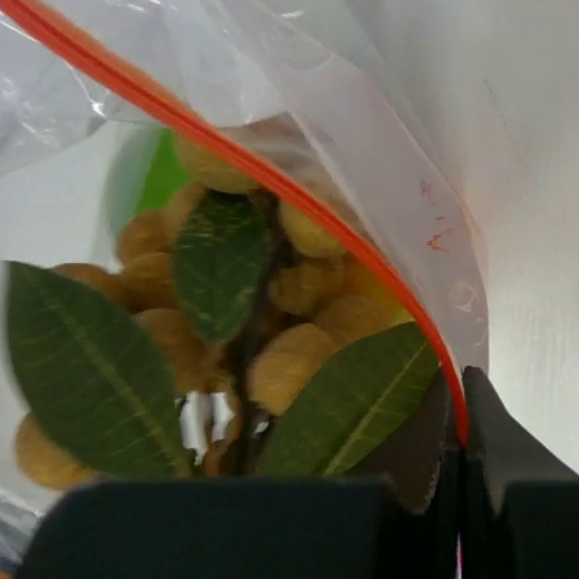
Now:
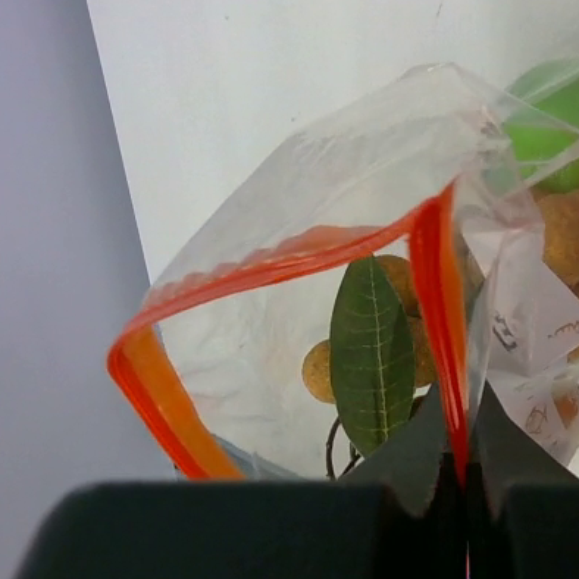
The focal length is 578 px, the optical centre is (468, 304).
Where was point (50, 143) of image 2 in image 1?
out of view
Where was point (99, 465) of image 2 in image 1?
out of view
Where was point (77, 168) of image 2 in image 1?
out of view
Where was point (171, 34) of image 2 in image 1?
out of view
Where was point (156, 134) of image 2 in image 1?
out of view
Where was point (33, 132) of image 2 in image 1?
out of view
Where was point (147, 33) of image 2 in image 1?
out of view
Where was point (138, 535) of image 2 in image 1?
on the gripper
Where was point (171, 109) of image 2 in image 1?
out of view
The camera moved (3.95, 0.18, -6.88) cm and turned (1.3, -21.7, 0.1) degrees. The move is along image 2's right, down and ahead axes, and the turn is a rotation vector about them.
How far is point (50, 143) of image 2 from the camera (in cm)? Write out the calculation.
Same point in image 1: out of view, so can't triangulate
Depth ≈ 61.8 cm
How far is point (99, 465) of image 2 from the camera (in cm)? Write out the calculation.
Same point in image 1: out of view, so can't triangulate
Depth ≈ 70.4 cm
